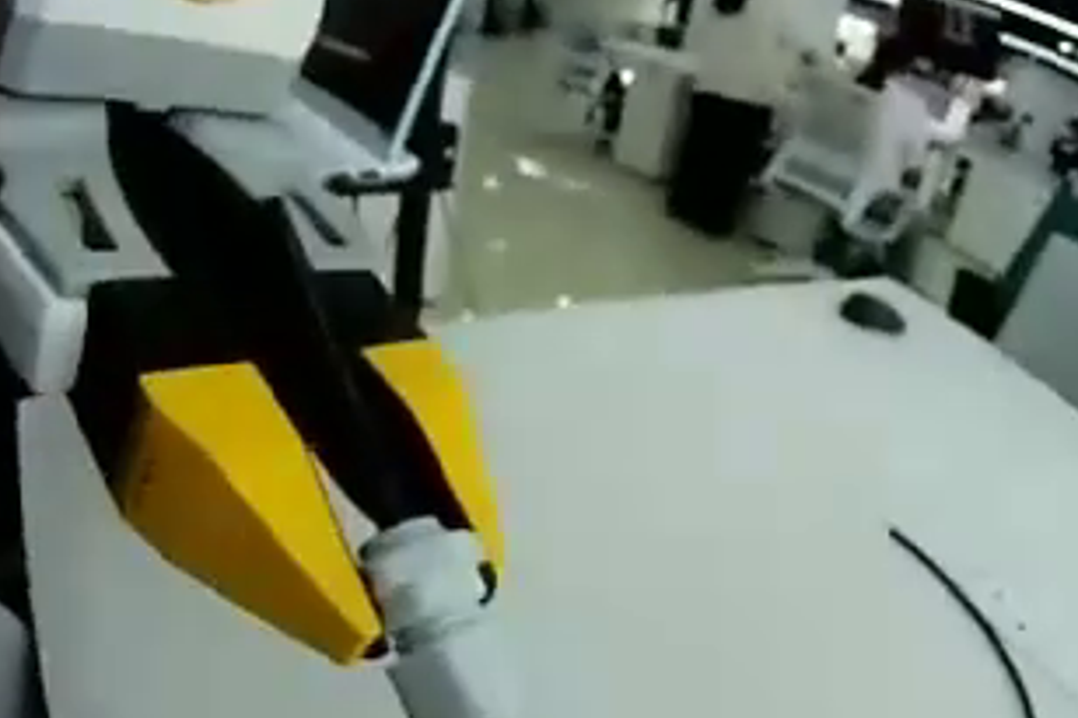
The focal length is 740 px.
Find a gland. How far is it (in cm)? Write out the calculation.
Location: (435, 618)
Edge pixels: (385, 646), (490, 617)
Size in the image = √((490 − 385)² + (646 − 617)²) = 109 px
Physical size ≈ 1.6 cm
Distance = focal length × physical size ÷ size in the image = 740 × 1.6 ÷ 109 = 10.9 cm
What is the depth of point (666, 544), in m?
0.47
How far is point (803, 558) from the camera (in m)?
0.48
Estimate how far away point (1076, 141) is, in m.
3.68
